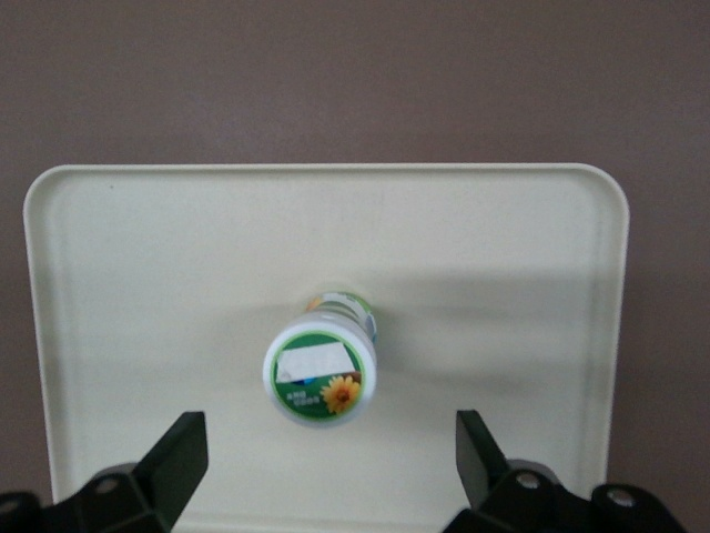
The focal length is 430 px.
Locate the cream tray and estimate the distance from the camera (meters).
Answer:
(488,257), 0.277 meters

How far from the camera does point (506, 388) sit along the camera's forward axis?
289 mm

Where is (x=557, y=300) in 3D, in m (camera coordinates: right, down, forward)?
(0.129, 0.022, 0.278)

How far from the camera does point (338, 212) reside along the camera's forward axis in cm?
28.0

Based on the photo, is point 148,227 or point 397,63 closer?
point 397,63

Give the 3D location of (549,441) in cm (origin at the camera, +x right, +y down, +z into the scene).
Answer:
(13.0, 12.0, 29.2)

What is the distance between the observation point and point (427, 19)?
262mm

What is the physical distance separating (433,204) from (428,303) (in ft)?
0.21

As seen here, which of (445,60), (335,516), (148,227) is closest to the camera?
(445,60)

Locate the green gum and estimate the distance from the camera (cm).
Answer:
(321, 375), 20.4 cm

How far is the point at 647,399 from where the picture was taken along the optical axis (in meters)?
0.29

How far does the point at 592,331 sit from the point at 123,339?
321 mm

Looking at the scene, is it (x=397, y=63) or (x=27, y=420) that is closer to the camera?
(x=397, y=63)

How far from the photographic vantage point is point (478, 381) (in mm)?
289

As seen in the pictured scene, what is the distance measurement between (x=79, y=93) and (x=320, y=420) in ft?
0.86

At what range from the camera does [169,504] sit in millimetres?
112

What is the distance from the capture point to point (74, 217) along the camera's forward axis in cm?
29.1

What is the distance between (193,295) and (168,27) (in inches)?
6.92

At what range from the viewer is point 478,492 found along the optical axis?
11.0 centimetres
